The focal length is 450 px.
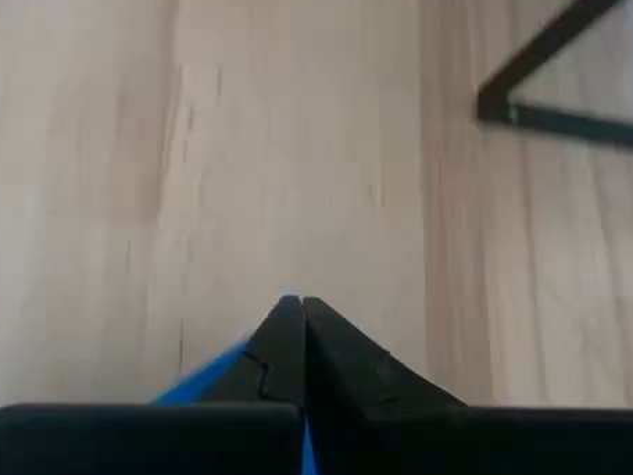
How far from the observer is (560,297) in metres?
0.205

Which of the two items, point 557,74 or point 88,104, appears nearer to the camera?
point 88,104

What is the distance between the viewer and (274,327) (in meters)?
0.085

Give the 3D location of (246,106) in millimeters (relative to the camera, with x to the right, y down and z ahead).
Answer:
(-30, -56, 190)

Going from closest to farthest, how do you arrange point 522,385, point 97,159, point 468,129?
point 97,159 → point 522,385 → point 468,129

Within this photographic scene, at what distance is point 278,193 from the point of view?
0.184m

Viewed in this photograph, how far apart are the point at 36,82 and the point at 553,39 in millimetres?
202

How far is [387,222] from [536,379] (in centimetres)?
8.8

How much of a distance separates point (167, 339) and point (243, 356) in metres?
0.099

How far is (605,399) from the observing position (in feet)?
0.655

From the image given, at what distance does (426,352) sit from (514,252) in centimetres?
6.1

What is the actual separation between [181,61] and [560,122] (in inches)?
7.03

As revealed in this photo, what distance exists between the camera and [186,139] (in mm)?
180

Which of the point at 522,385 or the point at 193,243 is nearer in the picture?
the point at 193,243

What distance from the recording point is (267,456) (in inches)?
1.34

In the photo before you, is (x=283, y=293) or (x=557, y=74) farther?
(x=557, y=74)

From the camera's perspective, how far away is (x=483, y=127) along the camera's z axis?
0.217 metres

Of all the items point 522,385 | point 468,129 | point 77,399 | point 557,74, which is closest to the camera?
point 77,399

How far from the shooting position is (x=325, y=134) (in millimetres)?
196

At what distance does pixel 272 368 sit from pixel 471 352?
0.464ft

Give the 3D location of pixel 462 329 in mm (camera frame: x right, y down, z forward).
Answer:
(59, 38, 191)

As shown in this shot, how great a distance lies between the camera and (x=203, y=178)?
0.583ft

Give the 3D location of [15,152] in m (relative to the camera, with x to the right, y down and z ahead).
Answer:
(-0.116, -0.033, 0.161)
